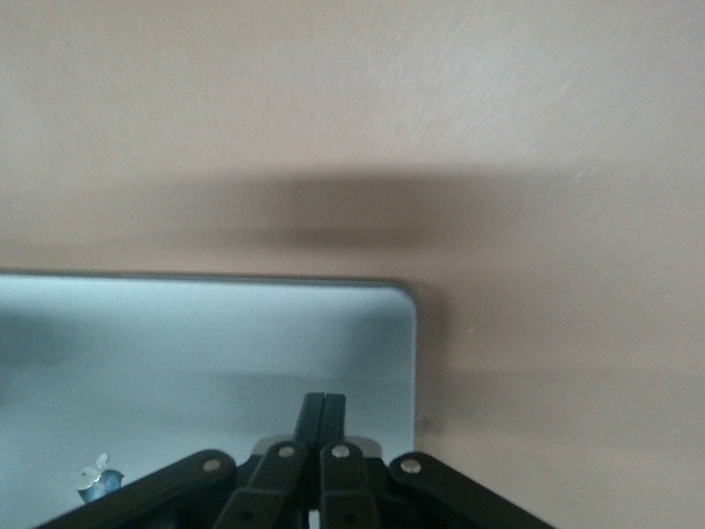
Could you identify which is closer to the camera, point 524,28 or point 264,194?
point 524,28

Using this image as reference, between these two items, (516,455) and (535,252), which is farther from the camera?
(516,455)

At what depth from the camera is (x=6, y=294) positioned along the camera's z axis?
0.194 m

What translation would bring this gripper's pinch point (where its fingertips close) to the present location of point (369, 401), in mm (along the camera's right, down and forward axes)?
(17, -4, 10)

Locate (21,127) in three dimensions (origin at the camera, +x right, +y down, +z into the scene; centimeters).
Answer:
(-14.2, -5.9, 18.0)

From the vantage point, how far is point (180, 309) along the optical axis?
17.9cm

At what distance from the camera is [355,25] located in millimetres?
150

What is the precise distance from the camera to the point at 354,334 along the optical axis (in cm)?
16.8

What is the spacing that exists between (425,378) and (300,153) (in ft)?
0.343

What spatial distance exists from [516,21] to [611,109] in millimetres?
44

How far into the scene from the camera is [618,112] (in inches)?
5.66

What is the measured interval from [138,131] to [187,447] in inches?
5.57

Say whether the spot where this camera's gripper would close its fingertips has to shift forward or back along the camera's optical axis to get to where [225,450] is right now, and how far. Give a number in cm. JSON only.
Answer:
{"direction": "forward", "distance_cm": 2.9}

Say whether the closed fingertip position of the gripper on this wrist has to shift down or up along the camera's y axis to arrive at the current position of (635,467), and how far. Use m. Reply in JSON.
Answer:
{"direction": "down", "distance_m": 0.024}

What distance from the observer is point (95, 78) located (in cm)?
16.9

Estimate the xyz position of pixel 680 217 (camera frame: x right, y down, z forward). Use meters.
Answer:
(0.115, -0.017, 0.149)

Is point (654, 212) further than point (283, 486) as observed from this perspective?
Yes

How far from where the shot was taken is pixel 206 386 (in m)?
0.186

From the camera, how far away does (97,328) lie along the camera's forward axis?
0.189 m

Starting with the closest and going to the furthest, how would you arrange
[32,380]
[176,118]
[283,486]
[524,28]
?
[283,486] → [524,28] → [176,118] → [32,380]

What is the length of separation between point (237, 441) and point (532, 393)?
12.9 cm

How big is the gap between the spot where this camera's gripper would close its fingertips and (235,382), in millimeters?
46

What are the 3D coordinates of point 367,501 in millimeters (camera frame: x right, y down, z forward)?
(3, 50, 90)

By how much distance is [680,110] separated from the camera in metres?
0.141

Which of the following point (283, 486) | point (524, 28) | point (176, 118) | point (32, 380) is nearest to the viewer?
point (283, 486)

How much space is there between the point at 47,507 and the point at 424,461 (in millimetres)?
226

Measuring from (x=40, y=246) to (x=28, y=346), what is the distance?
0.048 meters
